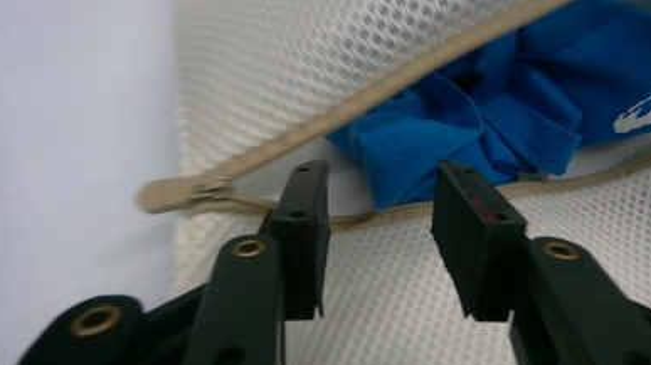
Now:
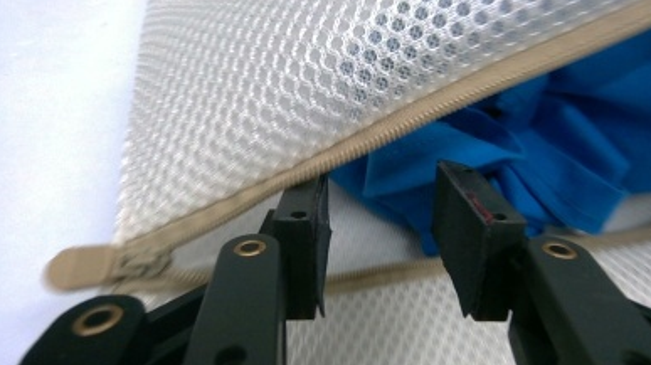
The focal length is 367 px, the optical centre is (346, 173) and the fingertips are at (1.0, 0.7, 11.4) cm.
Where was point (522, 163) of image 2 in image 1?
[498, 120]
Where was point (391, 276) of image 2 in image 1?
[394, 215]
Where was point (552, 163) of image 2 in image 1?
[522, 119]
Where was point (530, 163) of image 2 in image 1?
[505, 120]
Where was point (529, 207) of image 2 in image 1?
[503, 155]
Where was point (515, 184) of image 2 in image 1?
[492, 136]
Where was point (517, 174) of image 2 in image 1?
[493, 128]
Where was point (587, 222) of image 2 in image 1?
[551, 163]
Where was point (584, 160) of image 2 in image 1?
[547, 114]
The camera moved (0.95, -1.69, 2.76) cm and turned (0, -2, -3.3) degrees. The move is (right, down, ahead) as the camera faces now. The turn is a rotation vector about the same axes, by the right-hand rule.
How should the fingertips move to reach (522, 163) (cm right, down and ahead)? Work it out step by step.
Same point in image 1: (498, 120)
Lens distortion: small
Without the rotation = (498, 120) rotated by (0, 2, 3.3) degrees = (516, 129)
Parallax in y = 129 - 163 = -34 px
Pixels from centre = 129 - 173 = -44 px
Depth = (focal length * move down - pixels from centre * move ahead) / parallax = (367 * (-1.69) - (-44) * 2.76) / (-34) = (-620.23 - (-121.44)) / (-34) = -498.79 / (-34) = 14.7 cm
Right of the camera = (x - centre x) * depth / focal length = (522 - 346) * 14.7 / 367 = 7.0 cm
Down from the camera = (y - centre y) * depth / focal length = (163 - 173) * 14.7 / 367 = -0.4 cm
From the fingertips = (right, down, depth) - fingertips = (7.0, -0.4, 14.7) - (1.0, 0.7, 11.4) = (6.0, -1.1, 3.3) cm
Between the fingers? no
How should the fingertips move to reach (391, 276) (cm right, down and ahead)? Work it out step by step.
Same point in image 1: (394, 215)
Lens distortion: small
Without the rotation = (394, 215) rotated by (0, 2, 3.3) degrees = (405, 218)
Parallax in y = 218 - 276 = -58 px
Pixels from centre = 218 - 173 = 45 px
Depth = (focal length * move down - pixels from centre * move ahead) / parallax = (367 * (-1.69) - 45 * 2.76) / (-58) = (-620.23 - 124.2) / (-58) = -744.43 / (-58) = 12.8 cm
Right of the camera = (x - centre x) * depth / focal length = (391 - 346) * 12.8 / 367 = 1.6 cm
Down from the camera = (y - centre y) * depth / focal length = (276 - 173) * 12.8 / 367 = 3.6 cm
From the fingertips = (right, down, depth) - fingertips = (1.6, 3.6, 12.8) - (1.0, 0.7, 11.4) = (0.6, 2.9, 1.4) cm
Between the fingers? no
